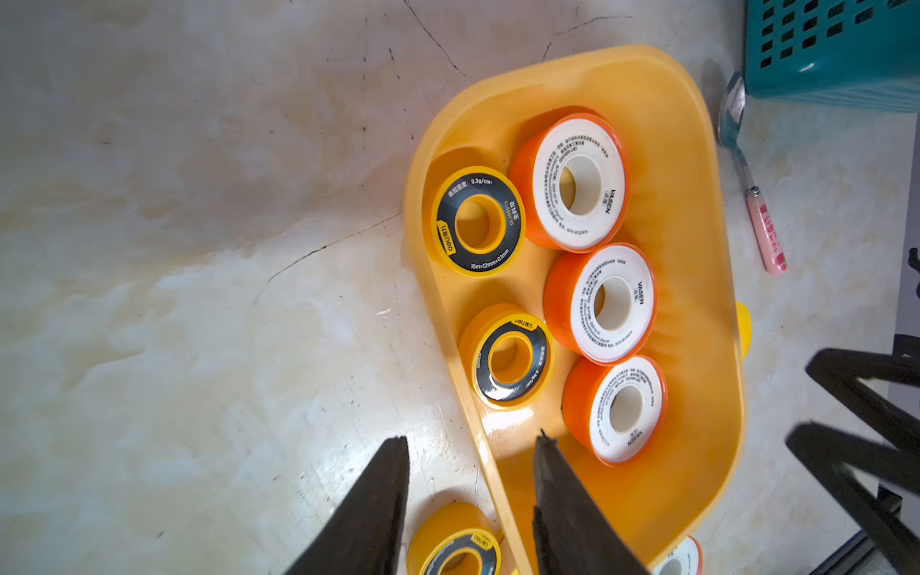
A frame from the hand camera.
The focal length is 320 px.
The gripper's remaining advance to be level with the spoon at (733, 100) is 216 mm.
The gap between the jaw tips and the teal basket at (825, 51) is about 325 mm.
In the end effector's own frame, reaching the small black-ringed yellow spool at (455, 544) takes a move of 4 mm left, 119 mm down and 37 mm forward.
Measured sideways from the fingers, the position of the spoon is 208 mm right.
Measured in the wrist cam image, the spoon's vertical distance from the end effector's aim line is 91 mm up.
